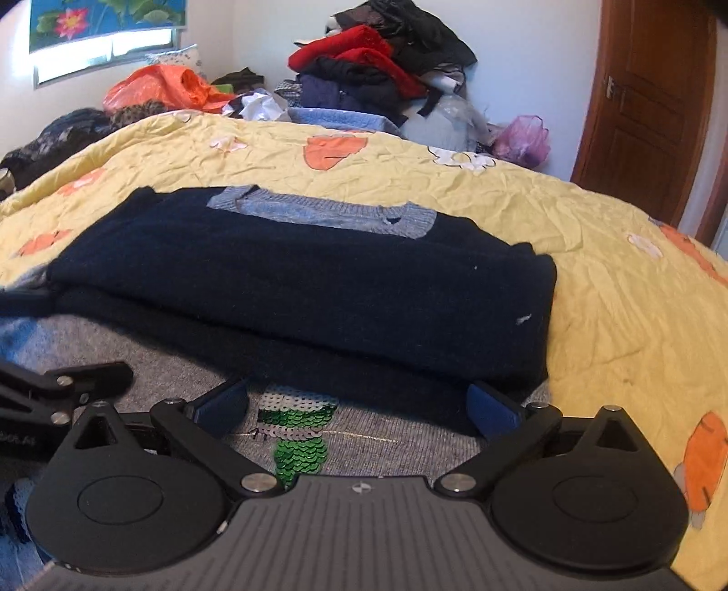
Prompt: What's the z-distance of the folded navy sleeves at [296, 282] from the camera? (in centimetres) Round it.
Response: 19 centimetres

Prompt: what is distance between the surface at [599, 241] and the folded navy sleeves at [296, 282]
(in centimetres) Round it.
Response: 32 centimetres

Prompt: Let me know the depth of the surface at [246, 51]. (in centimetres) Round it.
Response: 207 centimetres

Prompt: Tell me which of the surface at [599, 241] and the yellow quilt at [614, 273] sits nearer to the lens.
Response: The yellow quilt at [614, 273]

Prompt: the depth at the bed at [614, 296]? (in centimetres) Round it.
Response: 22 centimetres

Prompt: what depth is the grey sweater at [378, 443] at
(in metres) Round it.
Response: 0.13 metres

